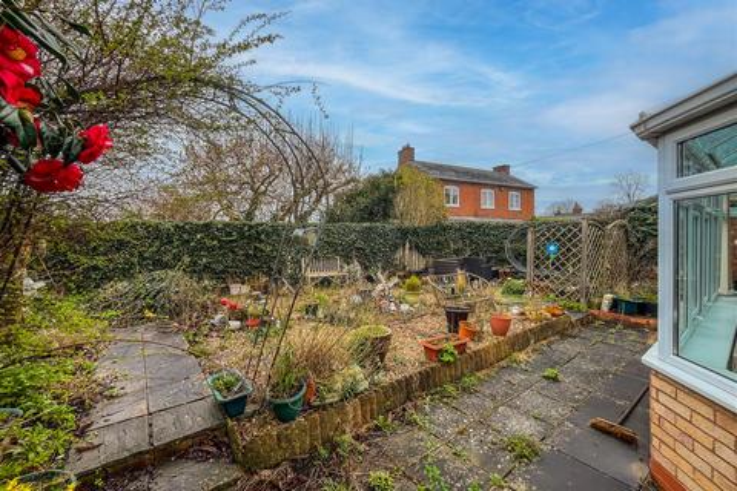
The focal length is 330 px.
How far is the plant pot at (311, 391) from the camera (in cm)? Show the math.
Edges: (311, 378), (309, 405)
True span ≈ 22.4 cm
Span in the image = √((311 - 309)² + (405 - 378)²) = 27 px
Depth = focal length × true span / span in the image = 330 × 22.4 / 27 = 273.8 cm
